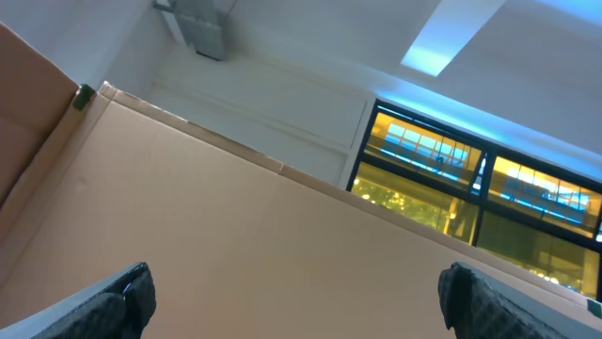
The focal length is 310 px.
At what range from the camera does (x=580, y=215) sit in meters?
2.76

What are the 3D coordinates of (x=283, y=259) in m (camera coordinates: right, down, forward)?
(-0.047, 0.225, 0.770)

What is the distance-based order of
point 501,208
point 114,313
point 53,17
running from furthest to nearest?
point 501,208, point 53,17, point 114,313

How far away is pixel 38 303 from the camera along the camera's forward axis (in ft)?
2.18

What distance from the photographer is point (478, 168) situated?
2796 millimetres

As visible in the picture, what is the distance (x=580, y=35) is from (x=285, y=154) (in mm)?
2285

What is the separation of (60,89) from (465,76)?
8.568 feet

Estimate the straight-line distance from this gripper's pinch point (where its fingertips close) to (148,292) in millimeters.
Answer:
47

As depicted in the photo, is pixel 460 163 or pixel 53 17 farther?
pixel 460 163

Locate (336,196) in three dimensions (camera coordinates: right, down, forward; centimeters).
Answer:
(9.3, 7.1, 83.3)

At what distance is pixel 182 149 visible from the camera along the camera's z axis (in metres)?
0.80

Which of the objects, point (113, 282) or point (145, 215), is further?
point (145, 215)

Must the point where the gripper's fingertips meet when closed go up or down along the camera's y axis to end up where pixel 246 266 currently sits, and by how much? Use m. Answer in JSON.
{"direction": "down", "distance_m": 0.205}

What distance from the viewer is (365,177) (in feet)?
9.05

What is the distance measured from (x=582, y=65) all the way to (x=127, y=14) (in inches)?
133.63

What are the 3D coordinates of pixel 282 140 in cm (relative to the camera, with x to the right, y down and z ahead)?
(-17.4, -26.4, 273.6)

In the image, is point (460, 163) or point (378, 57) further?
point (460, 163)

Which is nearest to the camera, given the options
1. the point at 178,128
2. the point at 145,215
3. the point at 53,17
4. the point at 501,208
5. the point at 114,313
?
the point at 114,313

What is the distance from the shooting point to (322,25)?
255.6 centimetres

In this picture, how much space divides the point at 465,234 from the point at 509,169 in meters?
0.76

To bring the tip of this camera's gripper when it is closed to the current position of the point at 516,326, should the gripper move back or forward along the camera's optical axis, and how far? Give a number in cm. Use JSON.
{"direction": "back", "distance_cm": 2.9}

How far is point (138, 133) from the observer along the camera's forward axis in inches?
31.22

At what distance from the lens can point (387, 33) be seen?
2.51 metres

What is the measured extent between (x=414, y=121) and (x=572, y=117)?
46.48 inches

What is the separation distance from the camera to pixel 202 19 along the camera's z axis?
2.47 m

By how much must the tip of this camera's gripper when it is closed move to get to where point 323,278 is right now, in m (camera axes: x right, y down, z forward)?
(0.054, 0.240, 0.677)

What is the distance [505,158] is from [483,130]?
42.0cm
